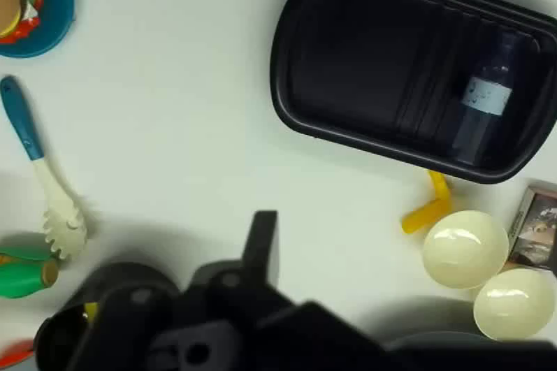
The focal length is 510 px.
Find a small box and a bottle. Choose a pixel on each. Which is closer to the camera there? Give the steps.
Small box: pixel (531, 236), depth ≈ 49.5 cm
Bottle: pixel (490, 84), depth ≈ 43.2 cm
Comparison: 43.2 < 49.5
Answer: bottle
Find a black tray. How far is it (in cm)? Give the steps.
Location: (385, 33)
Edge pixels: (278, 25), (556, 117)
Size in pixels = sqrt((556 - 278)^2 + (117 - 25)^2) = 293 px
Physical size ≈ 25.3 cm
Distance = focal length * physical size / size in pixels = 510 * 25.3 / 293 = 44.0 cm
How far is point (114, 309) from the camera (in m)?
0.104
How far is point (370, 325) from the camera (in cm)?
54.0
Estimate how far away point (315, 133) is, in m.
0.446
